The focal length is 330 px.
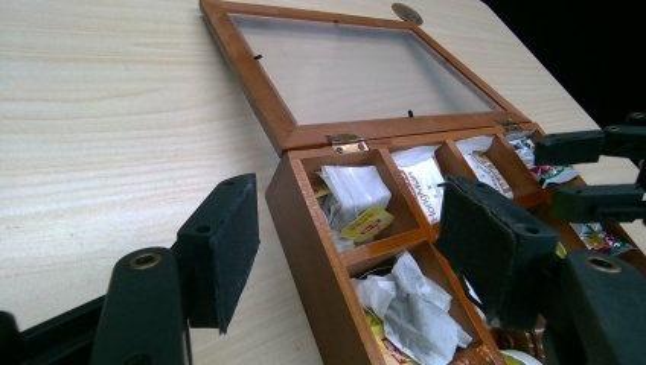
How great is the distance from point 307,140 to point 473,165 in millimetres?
140

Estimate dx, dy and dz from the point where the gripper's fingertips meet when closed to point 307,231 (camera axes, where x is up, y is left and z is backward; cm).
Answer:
(-1.8, 1.8, -6.0)

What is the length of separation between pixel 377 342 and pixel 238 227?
95 mm

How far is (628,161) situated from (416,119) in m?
0.418

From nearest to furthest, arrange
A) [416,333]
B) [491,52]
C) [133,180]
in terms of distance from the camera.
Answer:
[416,333] < [133,180] < [491,52]

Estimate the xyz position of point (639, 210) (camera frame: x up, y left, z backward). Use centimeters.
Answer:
(-1.5, -17.4, -18.1)

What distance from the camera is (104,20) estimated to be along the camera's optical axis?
9.91 inches

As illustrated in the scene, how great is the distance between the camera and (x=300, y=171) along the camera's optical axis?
17.9 cm

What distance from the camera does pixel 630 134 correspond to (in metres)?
0.217

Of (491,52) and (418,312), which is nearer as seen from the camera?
(418,312)

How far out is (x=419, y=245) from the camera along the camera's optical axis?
0.187 m

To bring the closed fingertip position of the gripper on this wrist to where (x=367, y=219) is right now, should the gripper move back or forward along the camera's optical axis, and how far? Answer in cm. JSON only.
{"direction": "forward", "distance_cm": 7.9}

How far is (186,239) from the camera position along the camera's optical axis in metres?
0.070

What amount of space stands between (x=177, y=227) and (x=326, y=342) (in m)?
0.104

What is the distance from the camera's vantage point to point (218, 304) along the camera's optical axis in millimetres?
73

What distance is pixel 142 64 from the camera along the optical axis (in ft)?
0.794

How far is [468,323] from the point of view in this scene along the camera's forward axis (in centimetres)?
16.8

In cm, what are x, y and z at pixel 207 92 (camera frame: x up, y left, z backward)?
(6.9, 8.7, -25.1)

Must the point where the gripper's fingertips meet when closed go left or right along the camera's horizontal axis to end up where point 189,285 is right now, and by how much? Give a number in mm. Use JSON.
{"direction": "left", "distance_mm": 38}

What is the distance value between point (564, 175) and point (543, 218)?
5.5 centimetres

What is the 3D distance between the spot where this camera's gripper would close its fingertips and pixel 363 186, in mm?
84

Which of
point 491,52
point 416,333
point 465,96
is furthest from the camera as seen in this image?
point 491,52

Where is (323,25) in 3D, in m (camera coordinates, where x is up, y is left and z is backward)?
(0.162, -0.001, -0.339)

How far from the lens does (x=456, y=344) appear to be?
15.4 centimetres

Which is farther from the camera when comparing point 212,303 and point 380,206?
point 380,206

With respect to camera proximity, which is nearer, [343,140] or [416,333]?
[416,333]

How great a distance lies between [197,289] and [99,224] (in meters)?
0.137
